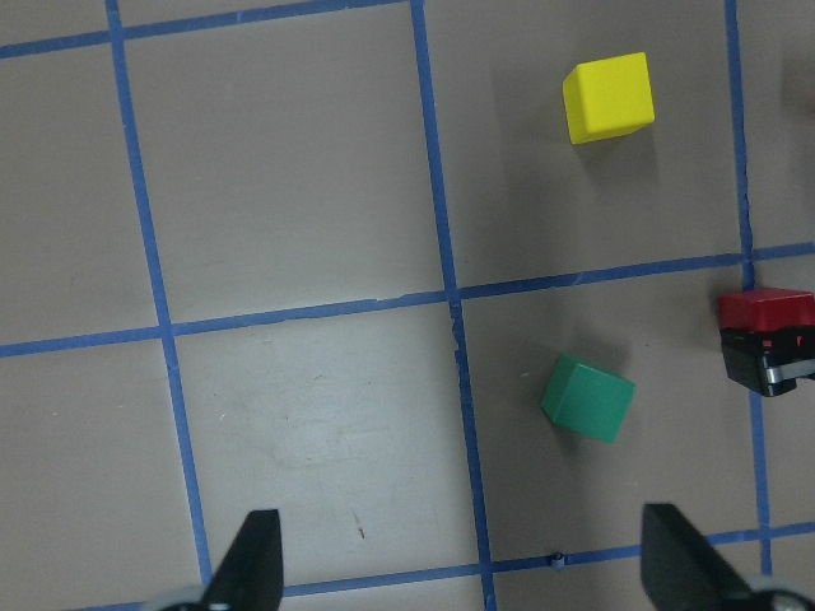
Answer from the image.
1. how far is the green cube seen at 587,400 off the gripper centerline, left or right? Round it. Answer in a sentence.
The TCP must translate sideways to align with the green cube seen at 587,400, by 12cm to the right.
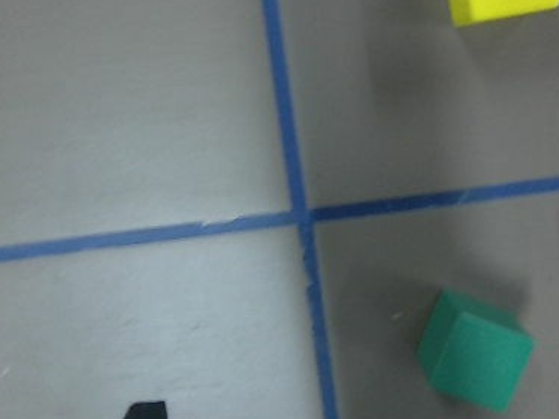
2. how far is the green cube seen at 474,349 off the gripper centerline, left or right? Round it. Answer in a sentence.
The TCP must translate sideways to align with the green cube seen at 474,349, by 9cm to the right.
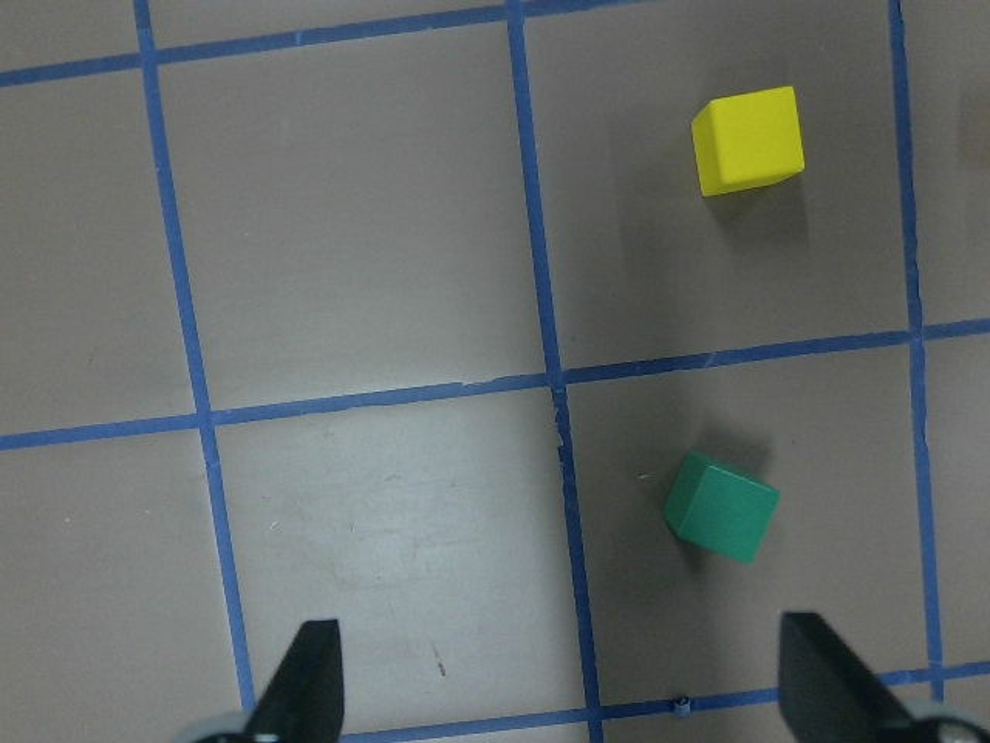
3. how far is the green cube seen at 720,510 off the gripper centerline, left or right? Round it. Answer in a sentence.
The TCP must translate sideways to align with the green cube seen at 720,510, by 13cm to the right.
